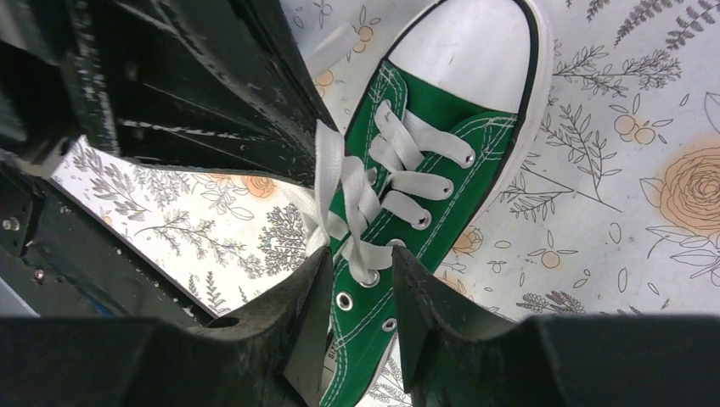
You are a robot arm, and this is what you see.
The distance from the camera to the spot at (619, 45) is 18 centimetres.
In this image, the depth of the spot at (696, 79) is roughly 17 centimetres.
Relative to the camera, the spot at (301, 355) sits at a depth of 8 centimetres.
The z-distance from the camera to the spot at (175, 192) is 29 centimetres.
Relative to the camera, the spot at (542, 154) sits at a depth of 20 centimetres.
Of the spot at (343, 281) and the spot at (464, 311), the one in front from the camera's view is the spot at (464, 311).
The Euclidean distance from the spot at (696, 79) to the spot at (175, 192) measures 33 centimetres.
